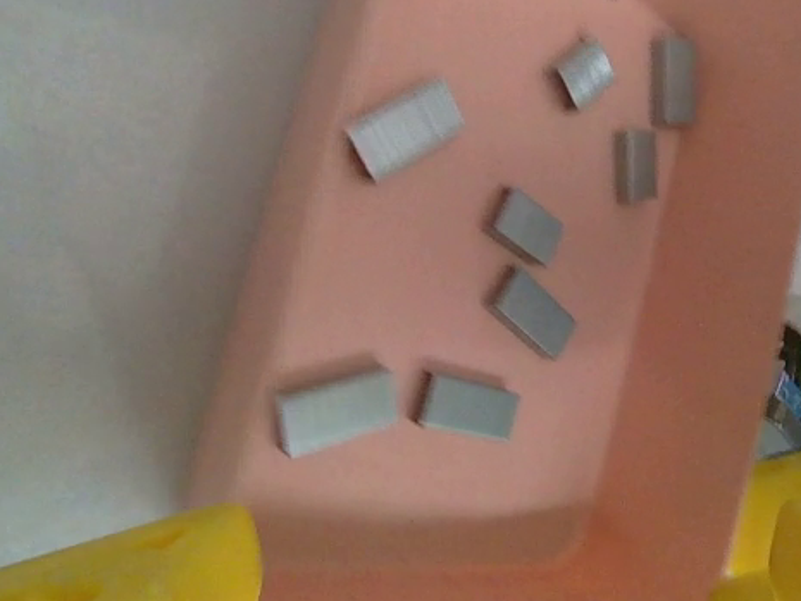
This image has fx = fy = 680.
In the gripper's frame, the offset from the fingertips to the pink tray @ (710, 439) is 0.053m to the right, 0.044m down and 0.076m forward.
